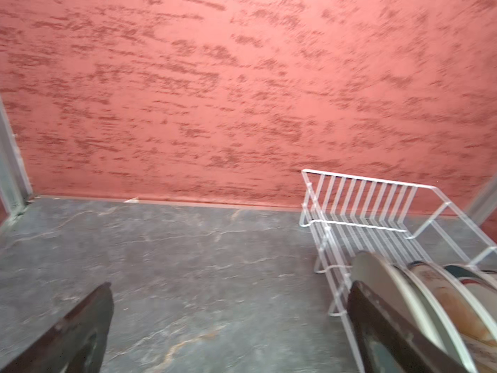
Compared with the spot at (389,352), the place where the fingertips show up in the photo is higher.
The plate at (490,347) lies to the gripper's right.
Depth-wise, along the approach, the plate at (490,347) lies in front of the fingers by 2.9 in.
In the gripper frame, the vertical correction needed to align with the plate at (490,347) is 7.2 in down.
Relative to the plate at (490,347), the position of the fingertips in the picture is higher.
